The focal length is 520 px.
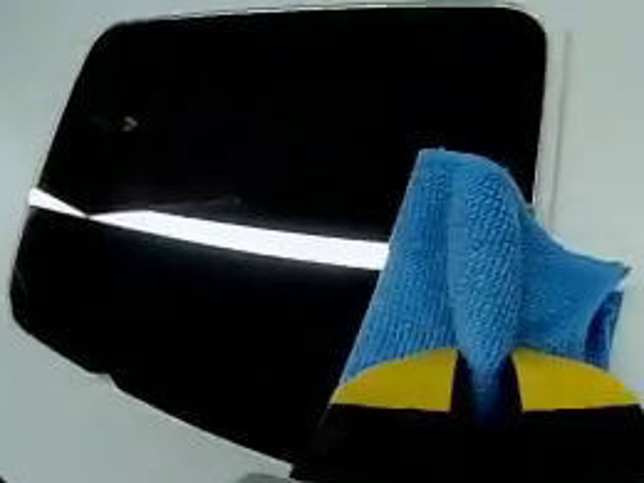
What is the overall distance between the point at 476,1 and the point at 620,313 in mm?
121

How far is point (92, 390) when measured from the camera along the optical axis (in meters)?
0.198

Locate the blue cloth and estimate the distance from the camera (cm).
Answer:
(476,273), 10.8 cm

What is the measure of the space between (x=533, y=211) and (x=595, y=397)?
6.7cm

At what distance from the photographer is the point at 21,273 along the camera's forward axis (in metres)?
0.229

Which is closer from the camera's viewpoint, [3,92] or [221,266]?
[221,266]

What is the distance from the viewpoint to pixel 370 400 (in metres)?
0.093

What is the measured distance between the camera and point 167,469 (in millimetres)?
175

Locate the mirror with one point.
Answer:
[263, 177]

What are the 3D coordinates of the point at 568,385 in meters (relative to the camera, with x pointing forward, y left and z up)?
(0.089, -0.044, -0.029)

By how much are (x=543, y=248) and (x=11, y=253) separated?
10.00 inches

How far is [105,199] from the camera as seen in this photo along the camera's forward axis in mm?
212

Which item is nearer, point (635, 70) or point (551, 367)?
point (551, 367)

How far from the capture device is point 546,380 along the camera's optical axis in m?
0.092

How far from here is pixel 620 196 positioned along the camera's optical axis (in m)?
0.133

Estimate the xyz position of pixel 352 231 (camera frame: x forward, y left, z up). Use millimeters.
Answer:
(160, -9, 3)

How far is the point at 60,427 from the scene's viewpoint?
202mm

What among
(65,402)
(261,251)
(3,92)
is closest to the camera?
(261,251)

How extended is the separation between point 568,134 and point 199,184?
5.13 inches
